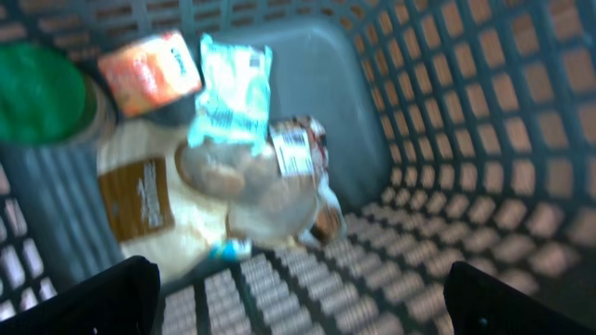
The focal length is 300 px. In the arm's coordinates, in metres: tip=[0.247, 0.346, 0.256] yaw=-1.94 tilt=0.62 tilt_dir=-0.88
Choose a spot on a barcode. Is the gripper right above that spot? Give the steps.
Barcode: pixel (292, 139)
Going straight down, the gripper lands at: (226, 218)
Error right in the image ≈ 0.068 m
Error up in the image ≈ 0.082 m
Image right, in the arm's axes = (cos(yaw), sin(yaw)) = (cos(-1.94), sin(-1.94)) = (-0.361, -0.933)
Image up, in the arm's axes = (-sin(yaw), cos(yaw)) = (0.933, -0.361)
Move = error right × image right + error up × image up = 0.068 × (-0.361, -0.933) + 0.082 × (0.933, -0.361) = (0.052, -0.093) m
Goal = tip + move = (0.247, 0.346) + (0.052, -0.093) = (0.299, 0.253) m
Length of the move = √(0.052² + (-0.093)²) = 0.107 m
Lined up (within 0.02 m)? 0.107 ≥ 0.02, so no
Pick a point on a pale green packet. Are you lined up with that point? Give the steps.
Pale green packet: pixel (230, 121)
Going straight down, the gripper lands at: (226, 218)
Error right in the image ≈ 0.001 m
Error up in the image ≈ 0.096 m
Image right, in the arm's axes = (cos(yaw), sin(yaw)) = (cos(-1.94), sin(-1.94)) = (-0.361, -0.933)
Image up, in the arm's axes = (-sin(yaw), cos(yaw)) = (0.933, -0.361)
Move = error right × image right + error up × image up = 0.001 × (-0.361, -0.933) + 0.096 × (0.933, -0.361) = (0.089, -0.036) m
Goal = tip + move = (0.247, 0.346) + (0.089, -0.036) = (0.336, 0.310) m
Length of the move = √(0.089² + (-0.036)²) = 0.096 m
Lined up (within 0.02 m)? 0.096 ≥ 0.02, so no
